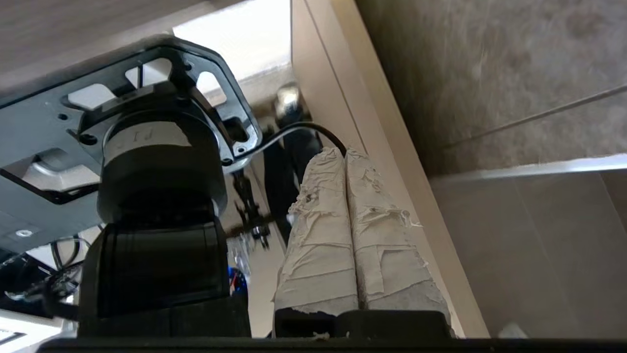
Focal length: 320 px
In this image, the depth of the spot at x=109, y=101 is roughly 25.3 centimeters.
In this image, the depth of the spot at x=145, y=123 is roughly 23.8 centimeters.
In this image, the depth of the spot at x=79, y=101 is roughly 24.9 centimeters.
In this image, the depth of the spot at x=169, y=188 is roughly 21.4 centimeters.
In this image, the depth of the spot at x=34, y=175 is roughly 30.5 centimeters.
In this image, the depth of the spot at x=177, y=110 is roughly 25.5 centimeters.
